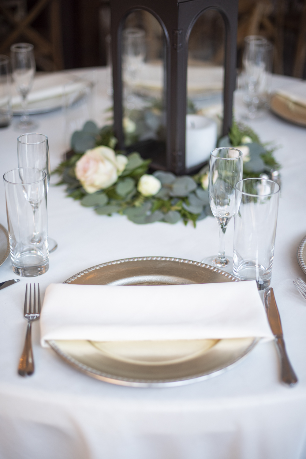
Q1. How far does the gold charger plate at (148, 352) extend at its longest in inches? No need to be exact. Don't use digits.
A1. Twelve inches

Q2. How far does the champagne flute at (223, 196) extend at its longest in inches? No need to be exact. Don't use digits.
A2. Eight inches

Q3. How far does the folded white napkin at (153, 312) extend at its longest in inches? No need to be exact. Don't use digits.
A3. Fourteen inches

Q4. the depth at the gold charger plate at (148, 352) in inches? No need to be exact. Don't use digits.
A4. Forty-one inches

